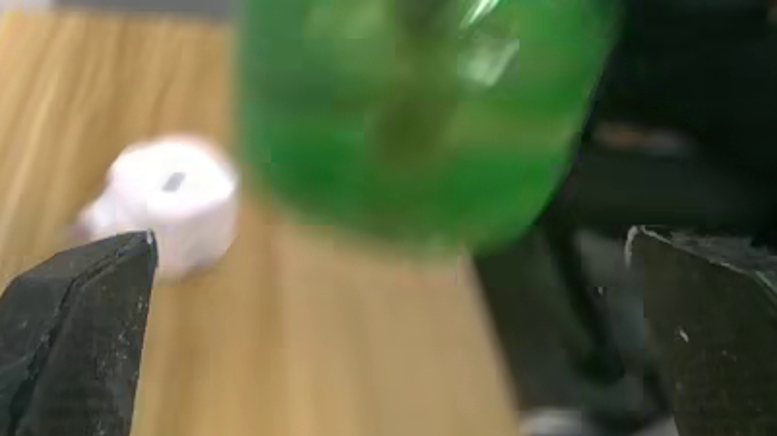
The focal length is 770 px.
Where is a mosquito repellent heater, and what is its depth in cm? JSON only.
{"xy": [177, 200], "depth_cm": 36.8}
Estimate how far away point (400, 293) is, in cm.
39.8
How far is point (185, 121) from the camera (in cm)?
49.2
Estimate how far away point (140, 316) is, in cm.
9.5
